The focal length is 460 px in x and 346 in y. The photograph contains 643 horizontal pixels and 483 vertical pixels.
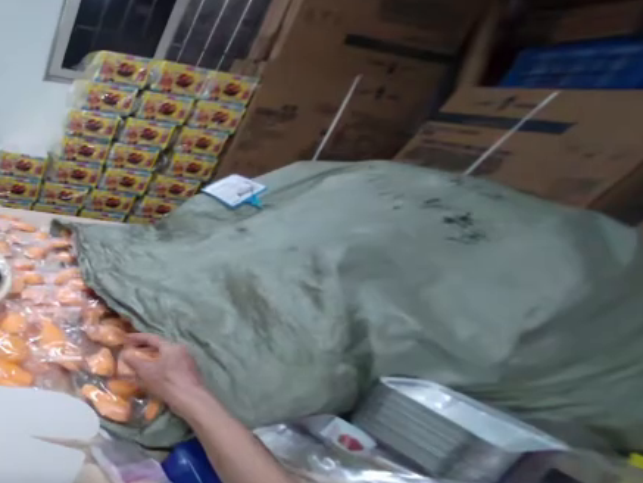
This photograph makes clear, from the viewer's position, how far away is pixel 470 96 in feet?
8.13

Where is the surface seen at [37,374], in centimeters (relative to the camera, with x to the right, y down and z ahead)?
(-28.8, 21.6, 49.4)

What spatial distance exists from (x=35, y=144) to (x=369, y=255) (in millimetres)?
1451

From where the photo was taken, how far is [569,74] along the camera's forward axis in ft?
8.40

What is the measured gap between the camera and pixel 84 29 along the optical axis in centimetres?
201.7

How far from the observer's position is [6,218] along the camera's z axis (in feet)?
3.17

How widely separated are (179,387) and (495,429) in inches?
14.27

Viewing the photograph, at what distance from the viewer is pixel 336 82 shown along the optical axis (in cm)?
221.4

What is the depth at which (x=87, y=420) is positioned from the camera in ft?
0.86

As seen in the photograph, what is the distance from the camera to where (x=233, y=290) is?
73.6 centimetres

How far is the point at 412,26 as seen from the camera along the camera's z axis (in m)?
2.33

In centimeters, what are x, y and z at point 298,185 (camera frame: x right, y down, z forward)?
(-3.0, -14.0, 103.2)

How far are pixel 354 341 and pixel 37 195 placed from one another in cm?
153.1

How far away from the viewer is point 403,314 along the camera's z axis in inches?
26.85

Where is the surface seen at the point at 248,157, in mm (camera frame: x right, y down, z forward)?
(-244, -472, 2208)
